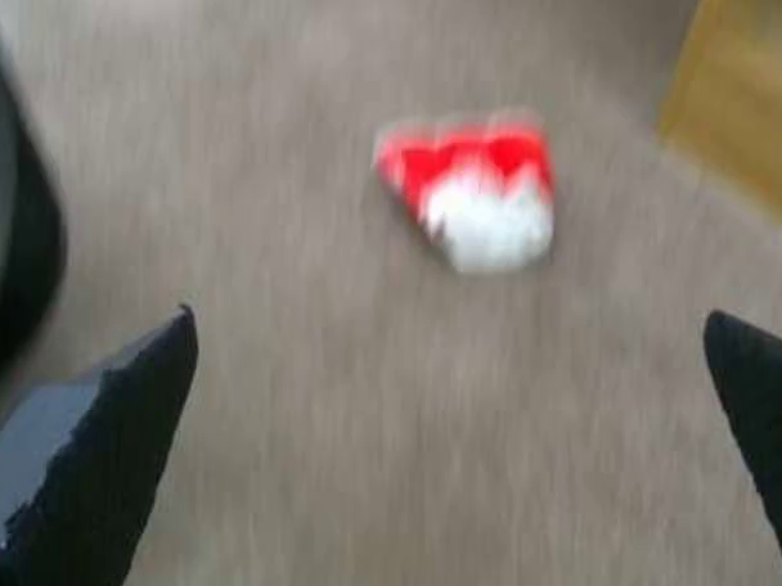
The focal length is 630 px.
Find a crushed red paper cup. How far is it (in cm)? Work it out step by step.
Position in the image: (472, 179)
Opposite edges: (403, 202), (553, 187)
Apparent size = √((553 - 403)² + (202 - 187)²) = 151 px
Real size ≈ 13.9 cm
Distance = focal length × real size / apparent size = 630 × 13.9 / 151 = 58.0 cm
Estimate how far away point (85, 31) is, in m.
0.687
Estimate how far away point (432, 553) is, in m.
0.427
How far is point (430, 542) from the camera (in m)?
0.430
